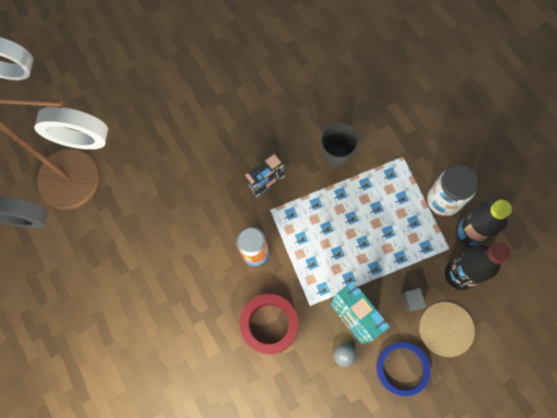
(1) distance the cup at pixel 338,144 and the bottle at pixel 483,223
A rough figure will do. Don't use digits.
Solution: thirty-four centimetres
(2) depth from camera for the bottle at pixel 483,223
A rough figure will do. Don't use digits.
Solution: ninety-nine centimetres
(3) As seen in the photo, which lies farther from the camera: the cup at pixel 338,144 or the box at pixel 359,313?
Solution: the cup
